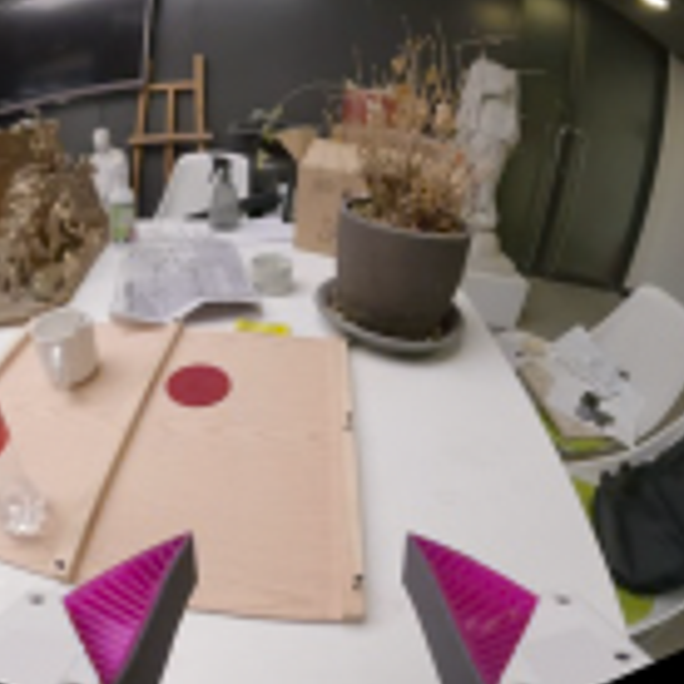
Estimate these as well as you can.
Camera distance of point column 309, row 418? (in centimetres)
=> 55.0cm.
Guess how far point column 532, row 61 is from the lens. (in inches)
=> 91.2in.
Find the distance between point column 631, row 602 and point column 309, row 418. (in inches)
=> 30.0in.
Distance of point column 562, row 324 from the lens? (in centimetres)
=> 260.3cm.
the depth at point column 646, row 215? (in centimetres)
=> 302.2cm.
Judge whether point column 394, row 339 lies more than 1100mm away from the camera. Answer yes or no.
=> No.
